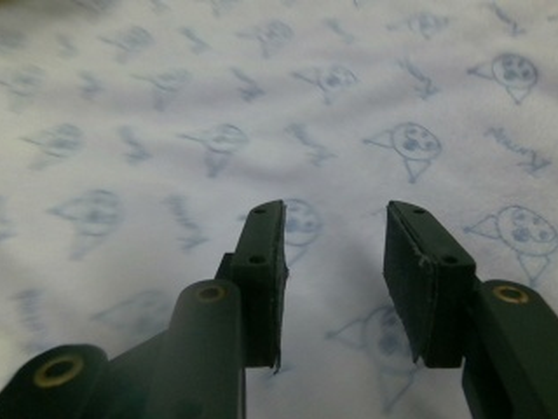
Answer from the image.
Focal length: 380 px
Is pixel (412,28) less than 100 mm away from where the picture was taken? no
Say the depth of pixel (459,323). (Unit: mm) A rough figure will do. around 73 mm
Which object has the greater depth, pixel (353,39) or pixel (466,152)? pixel (353,39)
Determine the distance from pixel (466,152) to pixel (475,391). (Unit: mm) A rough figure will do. around 119 mm
